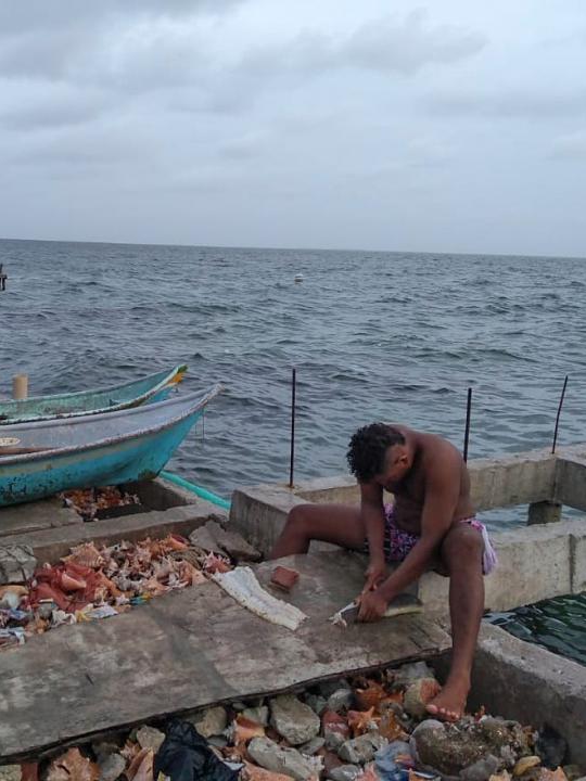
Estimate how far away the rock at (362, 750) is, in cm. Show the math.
Edge pixels: (338, 756), (387, 739)
Physical size ≈ 22.3 cm
Apparent size = √((387 - 338)² + (756 - 739)²) = 52 px
Focal length ≈ 870 px
Distance = focal length · physical size / apparent size = 870 · 22.3 / 52 = 373.1 cm
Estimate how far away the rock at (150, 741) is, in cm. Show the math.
Edge pixels: (133, 732), (160, 747)
Physical size ≈ 12.7 cm
Apparent size = √((160 - 133)² + (747 - 732)²) = 31 px
Distance = focal length · physical size / apparent size = 870 · 12.7 / 31 = 356.4 cm
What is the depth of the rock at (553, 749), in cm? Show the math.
Edge pixels: (550, 726), (550, 767)
Physical size ≈ 18.3 cm
Apparent size = 767 - 726 = 41 px
Distance = focal length · physical size / apparent size = 870 · 18.3 / 41 = 388.3 cm
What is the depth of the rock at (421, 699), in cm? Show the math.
Edge pixels: (433, 677), (410, 715)
Physical size ≈ 20.4 cm
Apparent size = √((433 - 410)² + (715 - 677)²) = 44 px
Distance = focal length · physical size / apparent size = 870 · 20.4 / 44 = 403.4 cm
